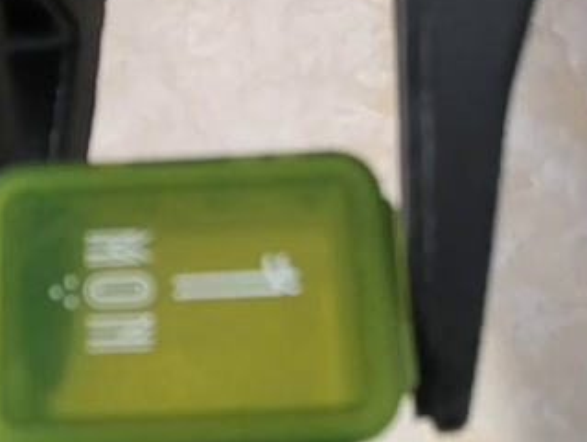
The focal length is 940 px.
Relative to the camera, the surface at [545, 122] sits at a depth of 296 mm.
The surface at [545, 122] and the surface at [50, 315] are 239 mm apart.
The surface at [30, 387] sits 81 mm from the camera.
